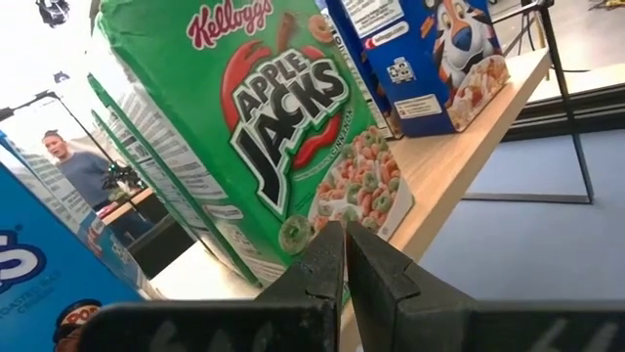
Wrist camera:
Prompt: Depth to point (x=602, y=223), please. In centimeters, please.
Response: About 26.1 cm.

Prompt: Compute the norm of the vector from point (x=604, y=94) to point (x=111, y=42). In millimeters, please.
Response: About 500 mm.

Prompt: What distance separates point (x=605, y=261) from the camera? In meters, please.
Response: About 0.235 m.

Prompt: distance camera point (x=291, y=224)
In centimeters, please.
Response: About 11.5 cm.

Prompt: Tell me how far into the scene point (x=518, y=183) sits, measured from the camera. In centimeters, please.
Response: About 35.5 cm.

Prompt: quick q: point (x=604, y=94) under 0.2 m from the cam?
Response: No.

